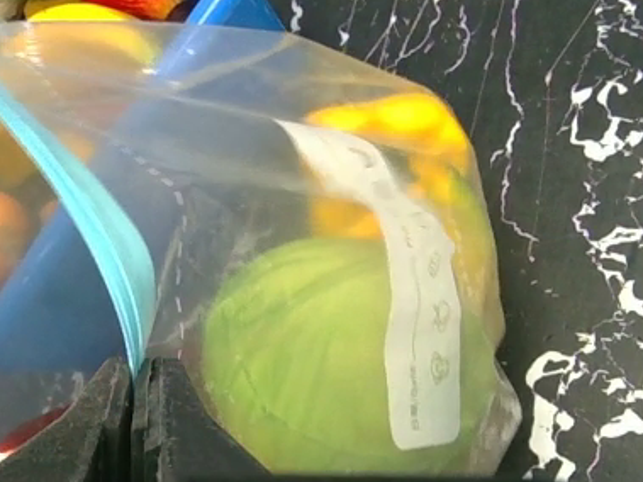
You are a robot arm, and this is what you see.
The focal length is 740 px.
For the surface at (492, 204) versus the surface at (379, 39), closer to the camera is the surface at (492, 204).
Between the surface at (506, 33) and the surface at (523, 367), the one that lies farther from the camera is the surface at (506, 33).
From the surface at (311, 14) to the surface at (379, 39) it is 0.057m.
The estimated depth of the surface at (311, 14) from the camera is 0.486m.
The surface at (608, 296) lies at roughly 0.353m from the camera.
